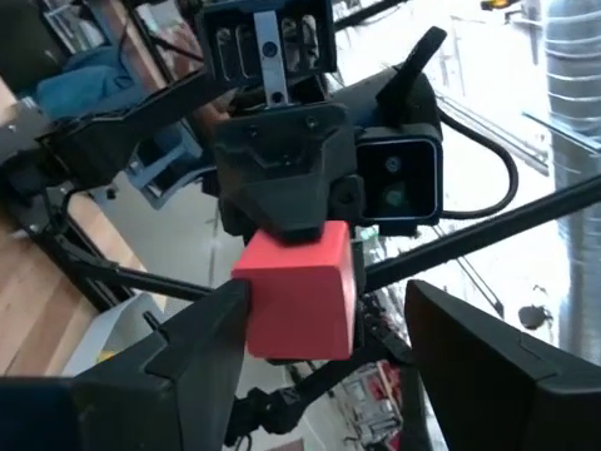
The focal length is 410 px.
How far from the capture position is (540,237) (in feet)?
10.253

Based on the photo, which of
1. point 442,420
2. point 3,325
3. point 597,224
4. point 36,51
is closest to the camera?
point 442,420

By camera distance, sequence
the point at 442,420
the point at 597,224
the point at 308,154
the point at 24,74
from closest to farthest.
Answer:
the point at 442,420 < the point at 308,154 < the point at 24,74 < the point at 597,224

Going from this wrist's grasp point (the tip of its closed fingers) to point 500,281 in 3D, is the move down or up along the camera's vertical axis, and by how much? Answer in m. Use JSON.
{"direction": "down", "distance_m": 0.498}

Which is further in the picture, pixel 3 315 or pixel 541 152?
pixel 541 152

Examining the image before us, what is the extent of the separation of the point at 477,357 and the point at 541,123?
272.1cm

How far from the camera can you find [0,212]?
50.2 centimetres

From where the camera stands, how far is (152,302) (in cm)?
62.4

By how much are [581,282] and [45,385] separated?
3399 mm

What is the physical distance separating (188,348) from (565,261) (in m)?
3.314

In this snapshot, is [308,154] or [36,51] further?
[36,51]

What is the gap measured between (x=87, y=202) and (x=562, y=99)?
2272 mm

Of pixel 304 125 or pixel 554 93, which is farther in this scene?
pixel 554 93

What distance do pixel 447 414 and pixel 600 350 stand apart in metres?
3.756

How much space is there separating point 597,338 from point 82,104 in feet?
11.711

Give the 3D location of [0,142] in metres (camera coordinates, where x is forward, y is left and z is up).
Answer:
(0.512, 0.384, 0.107)

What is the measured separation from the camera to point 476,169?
3.413m

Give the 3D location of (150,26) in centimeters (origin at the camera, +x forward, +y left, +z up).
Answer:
(146.6, 54.4, 72.2)

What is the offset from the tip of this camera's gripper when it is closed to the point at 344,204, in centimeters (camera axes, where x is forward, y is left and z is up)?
(11.0, -1.5, 3.1)

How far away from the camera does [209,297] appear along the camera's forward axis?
0.090 meters

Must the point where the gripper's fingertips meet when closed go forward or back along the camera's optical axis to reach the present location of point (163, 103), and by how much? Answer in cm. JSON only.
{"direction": "forward", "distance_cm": 38.0}

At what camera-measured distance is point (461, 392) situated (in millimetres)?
79

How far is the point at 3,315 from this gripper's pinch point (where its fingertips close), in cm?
49.0

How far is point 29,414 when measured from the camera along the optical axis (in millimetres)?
34

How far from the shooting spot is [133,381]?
0.056 m

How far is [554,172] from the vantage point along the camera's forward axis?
2368 mm

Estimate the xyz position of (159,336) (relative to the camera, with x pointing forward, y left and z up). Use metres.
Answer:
(0.071, 0.025, -0.019)
